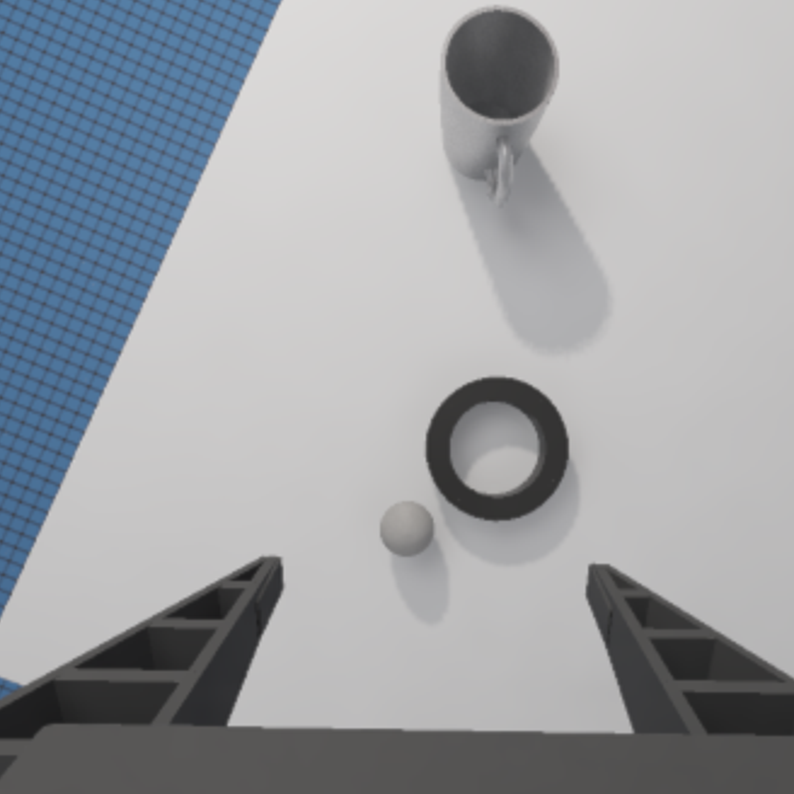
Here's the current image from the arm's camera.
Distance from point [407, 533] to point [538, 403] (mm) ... 143
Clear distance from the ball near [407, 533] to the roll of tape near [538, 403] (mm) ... 17
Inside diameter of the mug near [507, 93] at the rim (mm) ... 73
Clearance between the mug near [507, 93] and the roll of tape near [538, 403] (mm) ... 128
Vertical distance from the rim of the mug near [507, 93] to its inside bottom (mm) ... 93
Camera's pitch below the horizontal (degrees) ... 86
